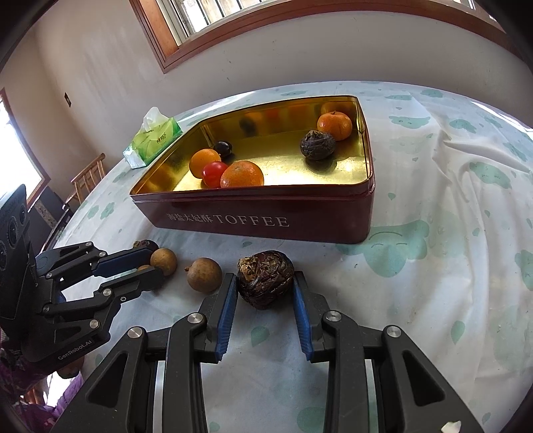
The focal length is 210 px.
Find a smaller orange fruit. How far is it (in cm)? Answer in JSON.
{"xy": [202, 157], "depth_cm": 22.7}
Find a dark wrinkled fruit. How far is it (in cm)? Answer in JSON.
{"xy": [265, 275], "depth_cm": 10.7}
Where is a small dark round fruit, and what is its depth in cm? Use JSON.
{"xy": [223, 148], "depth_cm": 25.8}
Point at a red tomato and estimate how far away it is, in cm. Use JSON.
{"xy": [212, 173], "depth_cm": 20.9}
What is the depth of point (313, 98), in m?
0.210
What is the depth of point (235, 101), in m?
0.512
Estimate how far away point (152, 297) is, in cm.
15.3
